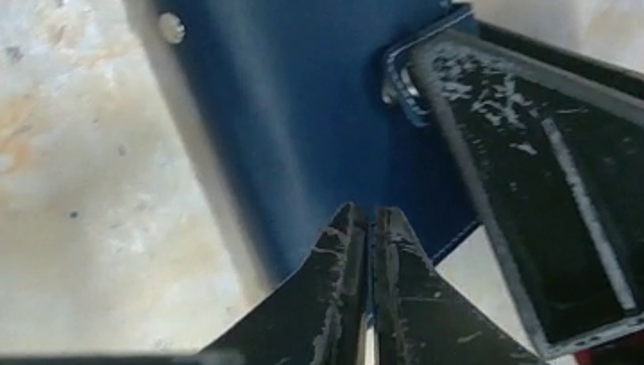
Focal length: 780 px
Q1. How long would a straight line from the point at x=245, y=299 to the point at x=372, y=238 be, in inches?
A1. 3.0 in

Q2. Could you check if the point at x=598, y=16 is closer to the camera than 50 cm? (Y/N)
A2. Y

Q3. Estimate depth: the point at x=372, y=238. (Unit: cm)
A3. 13.1 cm

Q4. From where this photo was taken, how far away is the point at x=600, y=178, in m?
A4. 0.175 m

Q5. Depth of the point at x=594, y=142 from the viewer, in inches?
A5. 6.8 in

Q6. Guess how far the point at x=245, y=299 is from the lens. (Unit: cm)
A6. 20.0 cm

